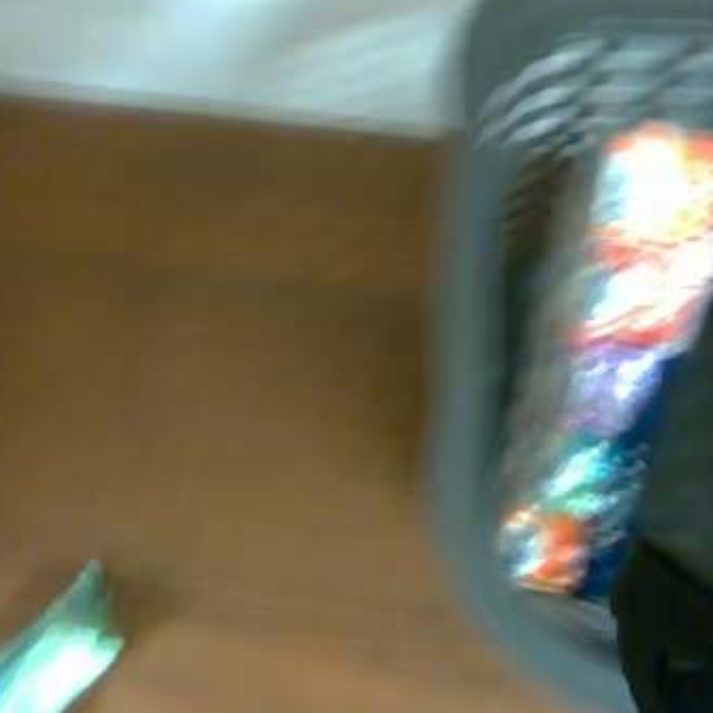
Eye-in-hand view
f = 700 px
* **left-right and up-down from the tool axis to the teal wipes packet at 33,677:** Left: 6 in; down: 12 in
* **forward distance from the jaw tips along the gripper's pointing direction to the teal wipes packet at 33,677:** 9 in
